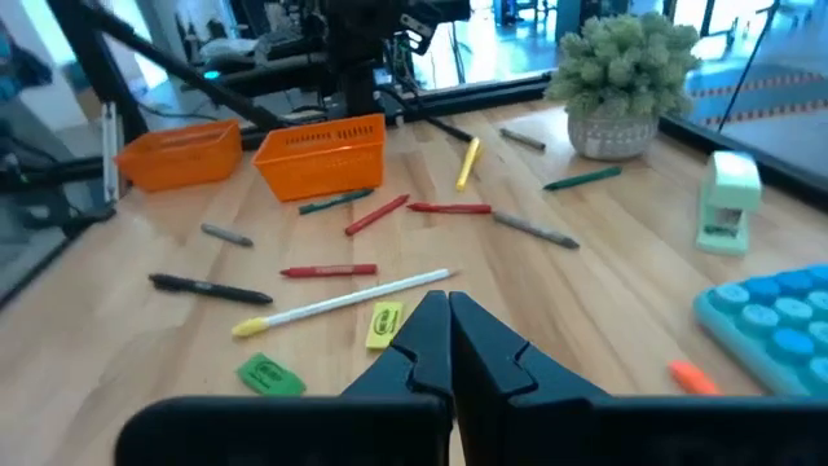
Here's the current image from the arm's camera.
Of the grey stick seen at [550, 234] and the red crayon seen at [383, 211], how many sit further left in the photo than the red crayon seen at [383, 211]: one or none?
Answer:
None
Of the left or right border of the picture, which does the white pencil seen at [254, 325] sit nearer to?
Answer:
Left
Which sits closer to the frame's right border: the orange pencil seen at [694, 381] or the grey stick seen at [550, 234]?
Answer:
The orange pencil
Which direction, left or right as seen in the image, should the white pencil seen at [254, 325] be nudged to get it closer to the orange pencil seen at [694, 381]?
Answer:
Right
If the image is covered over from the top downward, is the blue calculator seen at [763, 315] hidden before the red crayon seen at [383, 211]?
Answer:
No
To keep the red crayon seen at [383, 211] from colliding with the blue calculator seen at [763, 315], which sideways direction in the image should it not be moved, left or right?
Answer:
Right
